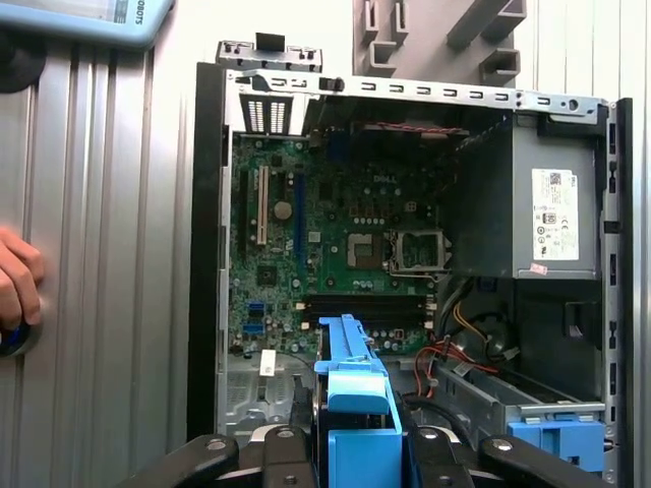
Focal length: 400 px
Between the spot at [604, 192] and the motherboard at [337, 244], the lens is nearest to the spot at [604, 192].
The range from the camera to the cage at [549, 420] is 33.0 centimeters.
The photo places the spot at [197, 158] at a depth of 28.9 centimeters.
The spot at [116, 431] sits 44.0 centimeters from the camera.
